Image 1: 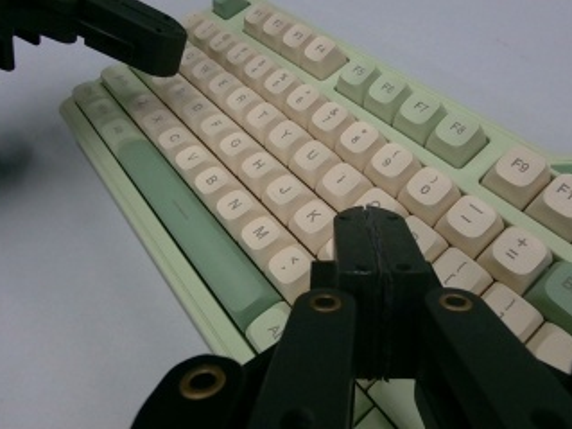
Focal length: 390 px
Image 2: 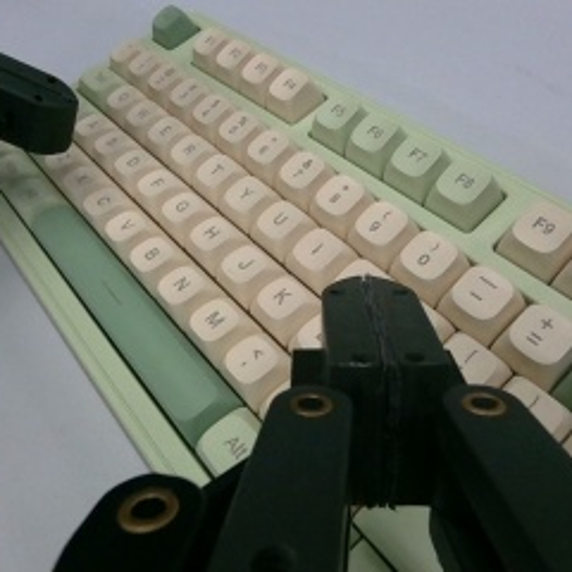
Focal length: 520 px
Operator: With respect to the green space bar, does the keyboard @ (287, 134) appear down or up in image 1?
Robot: up
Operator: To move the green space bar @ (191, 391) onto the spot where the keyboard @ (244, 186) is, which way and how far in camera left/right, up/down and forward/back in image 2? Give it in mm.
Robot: right 9 millimetres, up 64 millimetres, forward 39 millimetres
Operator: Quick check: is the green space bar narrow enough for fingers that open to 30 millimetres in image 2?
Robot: yes
